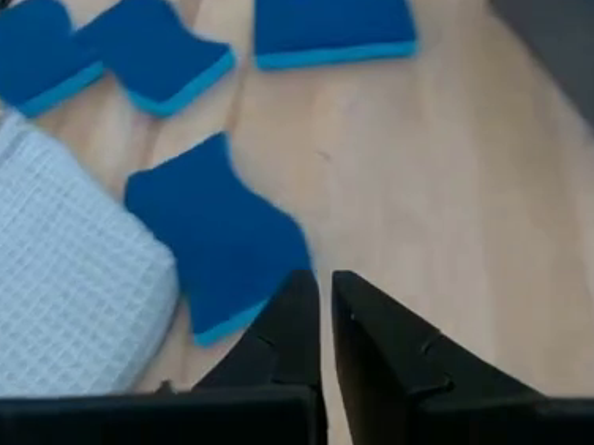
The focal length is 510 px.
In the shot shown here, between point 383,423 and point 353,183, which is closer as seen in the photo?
point 383,423

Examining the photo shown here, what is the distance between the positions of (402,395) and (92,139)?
29.4cm

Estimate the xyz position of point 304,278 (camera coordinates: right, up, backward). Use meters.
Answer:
(0.001, -0.011, -0.100)

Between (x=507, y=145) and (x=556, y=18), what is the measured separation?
7.7 centimetres

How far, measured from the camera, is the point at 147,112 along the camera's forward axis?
0.319 metres

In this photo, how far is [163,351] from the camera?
0.777 ft

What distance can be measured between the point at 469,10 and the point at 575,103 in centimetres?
10.2

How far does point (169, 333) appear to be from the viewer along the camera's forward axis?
9.50 inches

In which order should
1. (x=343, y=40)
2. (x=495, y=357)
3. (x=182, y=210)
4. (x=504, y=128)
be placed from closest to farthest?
(x=495, y=357)
(x=182, y=210)
(x=504, y=128)
(x=343, y=40)

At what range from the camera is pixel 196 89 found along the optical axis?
0.319m

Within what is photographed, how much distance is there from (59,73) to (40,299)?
170 mm

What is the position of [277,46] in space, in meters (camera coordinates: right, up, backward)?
(-0.013, 0.113, -0.322)

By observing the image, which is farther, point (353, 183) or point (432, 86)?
point (432, 86)

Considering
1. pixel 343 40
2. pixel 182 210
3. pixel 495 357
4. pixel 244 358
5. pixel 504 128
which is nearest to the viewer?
pixel 244 358

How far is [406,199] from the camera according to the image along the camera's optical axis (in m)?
0.270

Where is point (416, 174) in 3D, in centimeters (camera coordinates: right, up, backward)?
(6.4, 2.6, -27.8)

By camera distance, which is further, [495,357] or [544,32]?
[544,32]

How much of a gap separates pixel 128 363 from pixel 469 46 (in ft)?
0.898

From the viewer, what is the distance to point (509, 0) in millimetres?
322

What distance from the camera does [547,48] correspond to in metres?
0.301

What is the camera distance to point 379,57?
325 millimetres

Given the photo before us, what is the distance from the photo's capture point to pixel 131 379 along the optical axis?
0.735 ft

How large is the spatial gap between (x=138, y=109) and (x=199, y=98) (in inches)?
1.59
